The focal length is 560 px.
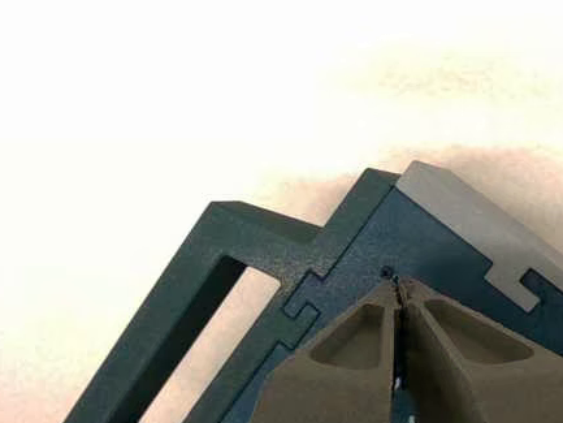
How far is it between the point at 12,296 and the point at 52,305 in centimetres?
3.0

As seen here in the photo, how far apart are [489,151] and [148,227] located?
0.183 metres

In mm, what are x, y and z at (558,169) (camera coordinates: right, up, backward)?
(120, 18, -224)

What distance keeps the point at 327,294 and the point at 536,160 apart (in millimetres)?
118

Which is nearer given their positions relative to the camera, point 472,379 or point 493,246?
point 472,379

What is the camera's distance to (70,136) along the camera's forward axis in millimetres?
334

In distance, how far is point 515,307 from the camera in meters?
0.156

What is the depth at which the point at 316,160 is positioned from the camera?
0.271 meters

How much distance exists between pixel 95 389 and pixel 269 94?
0.503 feet

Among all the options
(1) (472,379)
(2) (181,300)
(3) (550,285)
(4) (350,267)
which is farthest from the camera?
(2) (181,300)

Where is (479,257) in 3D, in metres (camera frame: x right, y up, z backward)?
(0.060, -0.014, -0.160)

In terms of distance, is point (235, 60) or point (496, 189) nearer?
point (496, 189)

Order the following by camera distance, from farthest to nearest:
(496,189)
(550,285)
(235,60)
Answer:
(235,60) → (496,189) → (550,285)

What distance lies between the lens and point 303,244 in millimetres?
183

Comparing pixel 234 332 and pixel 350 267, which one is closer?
pixel 350 267

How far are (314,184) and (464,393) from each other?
0.645 feet

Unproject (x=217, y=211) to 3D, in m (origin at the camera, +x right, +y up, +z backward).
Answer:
(-0.021, 0.000, -0.197)

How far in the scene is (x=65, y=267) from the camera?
13.28 inches

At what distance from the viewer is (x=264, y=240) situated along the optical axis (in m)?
0.188

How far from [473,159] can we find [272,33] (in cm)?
11.9

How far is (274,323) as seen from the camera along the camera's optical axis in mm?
188

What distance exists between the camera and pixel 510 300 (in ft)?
0.514

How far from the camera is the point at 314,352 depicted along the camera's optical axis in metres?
0.093
